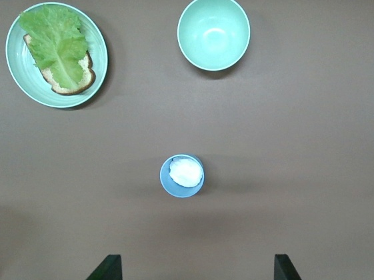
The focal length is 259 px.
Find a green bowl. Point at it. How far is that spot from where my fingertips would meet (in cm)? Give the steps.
Where the fingertips would meet: at (199, 260), depth ≈ 16.4 cm
Green bowl: at (213, 32), depth ≈ 52.0 cm
Ahead = object depth - fingertip depth = 52.0 - 16.4 = 35.6 cm
Right of the fingertips ≈ 0.7 cm
Down from the fingertips ≈ -32.5 cm
Total distance = √(ahead² + right² + down²) = √(35.6² + 0.7² + (-32.5)²) = 48.2 cm
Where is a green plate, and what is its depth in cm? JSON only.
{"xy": [101, 39], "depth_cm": 51.4}
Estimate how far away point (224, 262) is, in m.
0.597
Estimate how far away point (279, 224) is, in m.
0.584
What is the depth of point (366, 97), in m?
0.543
